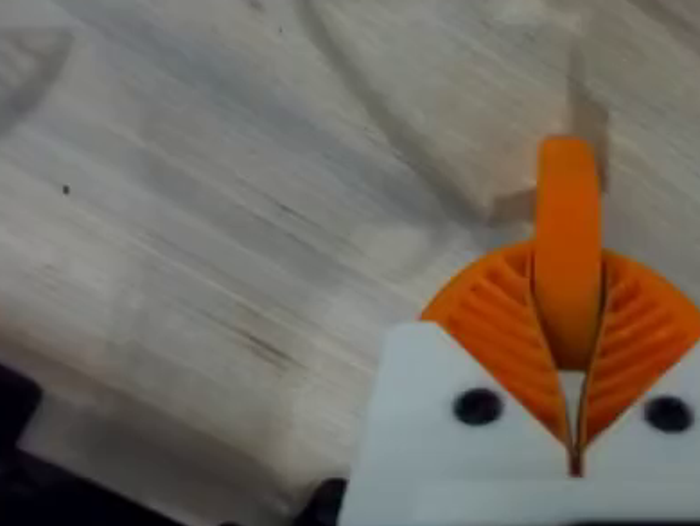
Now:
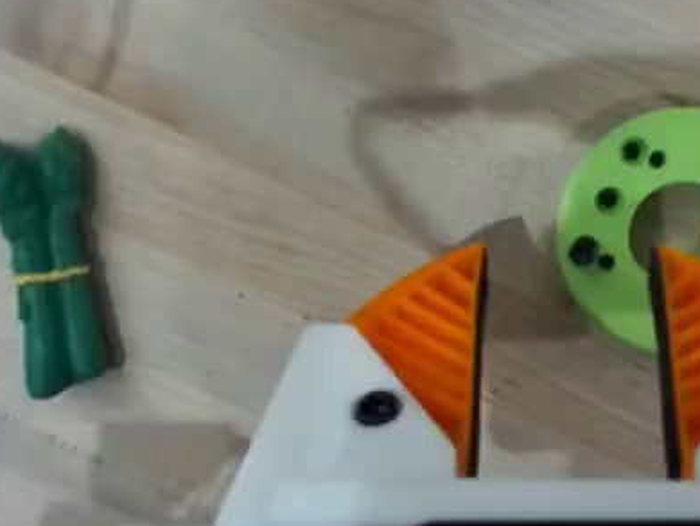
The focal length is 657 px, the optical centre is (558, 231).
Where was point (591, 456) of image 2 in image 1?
out of view
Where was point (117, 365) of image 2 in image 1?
out of view
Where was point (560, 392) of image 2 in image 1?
out of view
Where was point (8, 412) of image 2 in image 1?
out of view
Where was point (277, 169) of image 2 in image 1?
out of view
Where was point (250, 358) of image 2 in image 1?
out of view
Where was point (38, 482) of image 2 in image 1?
out of view
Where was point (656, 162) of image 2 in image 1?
out of view
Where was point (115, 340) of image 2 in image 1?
out of view
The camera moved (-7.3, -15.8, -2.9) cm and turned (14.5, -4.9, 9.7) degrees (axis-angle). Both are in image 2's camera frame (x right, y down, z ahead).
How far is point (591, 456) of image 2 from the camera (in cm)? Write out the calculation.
Same point in image 1: out of view, so can't triangulate
Depth by eye: about 26.4 cm
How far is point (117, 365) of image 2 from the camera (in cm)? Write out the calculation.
Same point in image 1: out of view, so can't triangulate
Depth by eye: about 26.4 cm
